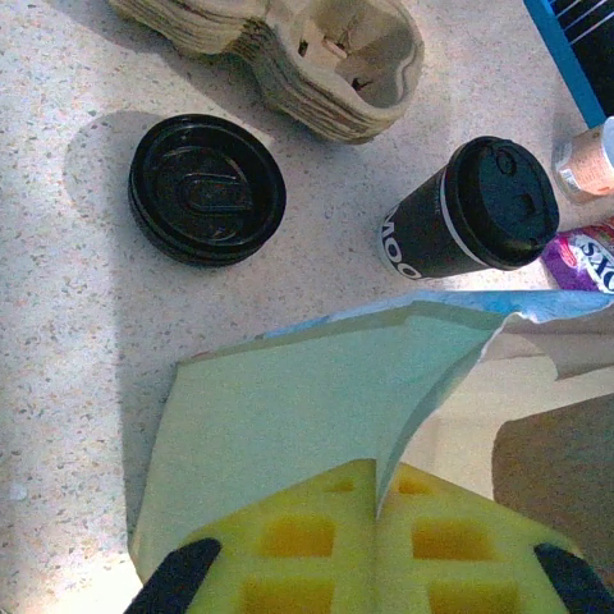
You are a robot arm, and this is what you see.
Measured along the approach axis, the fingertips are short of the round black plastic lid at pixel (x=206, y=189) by 24 cm.
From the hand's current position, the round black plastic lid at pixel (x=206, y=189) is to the left.
